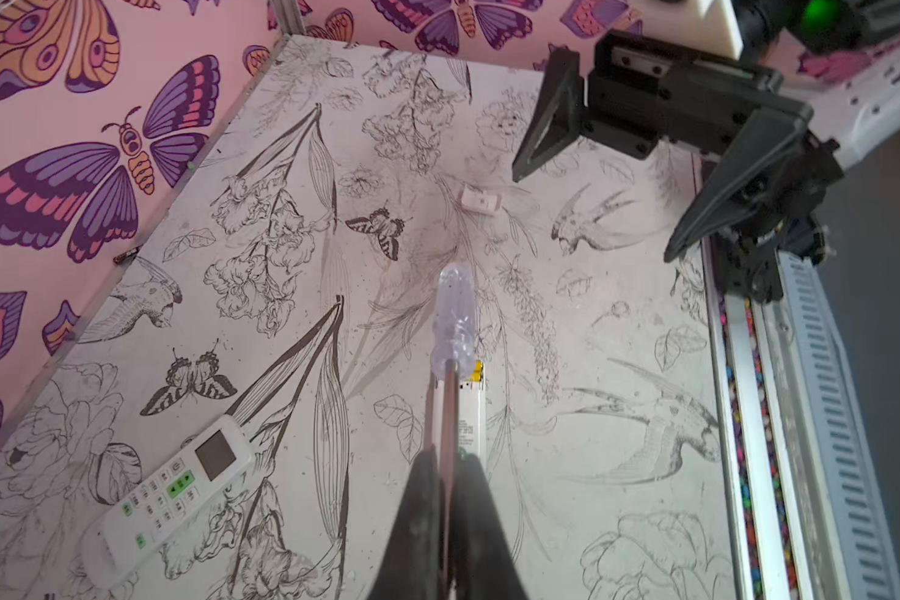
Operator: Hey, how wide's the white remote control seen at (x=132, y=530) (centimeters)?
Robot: Just about 5.5 centimeters.
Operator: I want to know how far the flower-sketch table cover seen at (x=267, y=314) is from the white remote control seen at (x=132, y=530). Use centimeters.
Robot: The distance is about 21.3 centimeters.
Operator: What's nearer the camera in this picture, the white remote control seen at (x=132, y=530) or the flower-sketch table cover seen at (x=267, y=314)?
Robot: Closer: the white remote control
